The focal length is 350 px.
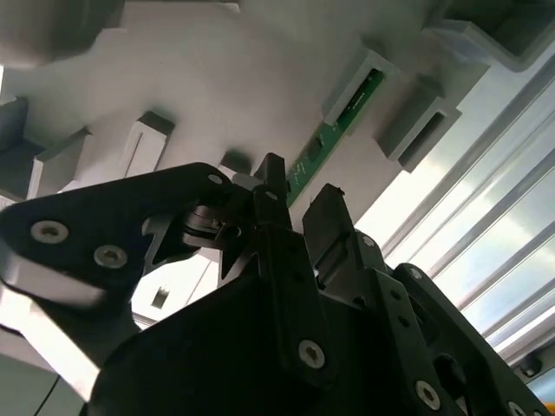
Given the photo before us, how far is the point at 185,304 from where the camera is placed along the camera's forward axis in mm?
268

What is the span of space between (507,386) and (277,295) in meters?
0.06

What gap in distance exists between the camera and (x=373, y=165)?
0.19 meters

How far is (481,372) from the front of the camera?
88 mm

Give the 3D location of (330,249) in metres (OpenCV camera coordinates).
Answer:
(0.020, 0.016, 0.129)

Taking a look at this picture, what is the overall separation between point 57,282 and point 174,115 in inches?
5.18

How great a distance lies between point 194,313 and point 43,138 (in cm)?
17.6

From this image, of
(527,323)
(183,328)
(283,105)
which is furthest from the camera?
(527,323)

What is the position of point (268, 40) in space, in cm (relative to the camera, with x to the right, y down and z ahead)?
(-0.4, -7.7, 15.9)

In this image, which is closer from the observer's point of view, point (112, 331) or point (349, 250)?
point (112, 331)

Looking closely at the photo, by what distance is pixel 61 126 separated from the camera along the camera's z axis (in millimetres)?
186

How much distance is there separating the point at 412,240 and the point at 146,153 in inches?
6.74

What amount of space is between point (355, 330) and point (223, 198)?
0.06 metres

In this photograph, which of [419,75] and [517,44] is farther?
[419,75]

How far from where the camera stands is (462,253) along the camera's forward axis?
22.9 cm

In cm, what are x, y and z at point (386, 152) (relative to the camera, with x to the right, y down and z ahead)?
(5.4, -2.6, 16.7)

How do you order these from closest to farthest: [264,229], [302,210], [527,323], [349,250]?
[264,229], [349,250], [302,210], [527,323]

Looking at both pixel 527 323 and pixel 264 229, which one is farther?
pixel 527 323

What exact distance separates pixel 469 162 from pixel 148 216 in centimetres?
18.1

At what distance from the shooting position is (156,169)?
0.638 ft

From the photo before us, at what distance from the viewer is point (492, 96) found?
17.5 cm

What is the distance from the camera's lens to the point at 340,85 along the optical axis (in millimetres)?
162

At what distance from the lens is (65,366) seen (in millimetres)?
65
